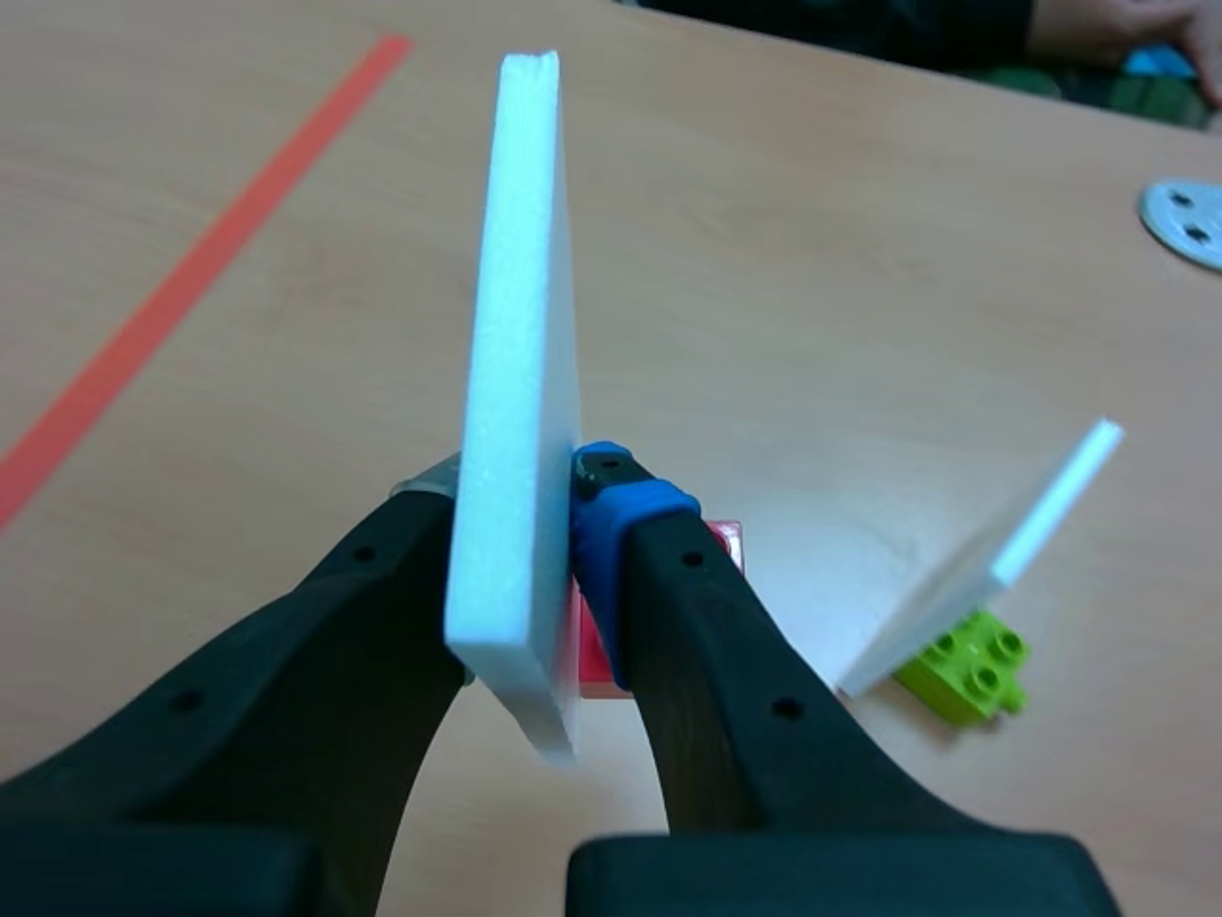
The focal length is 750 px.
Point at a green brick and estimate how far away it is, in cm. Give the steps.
Pixel: (972, 669)
Edges: (933, 711), (1020, 639)
Apparent span = sqrt((1020 - 933)**2 + (711 - 639)**2) = 113 px
True span ~ 3.7 cm
Distance = focal length * true span / apparent span = 750 * 3.7 / 113 = 24.6 cm
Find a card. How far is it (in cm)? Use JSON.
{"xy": [518, 383], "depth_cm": 8.2}
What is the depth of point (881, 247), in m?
0.379
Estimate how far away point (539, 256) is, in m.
0.088
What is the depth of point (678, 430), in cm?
30.4
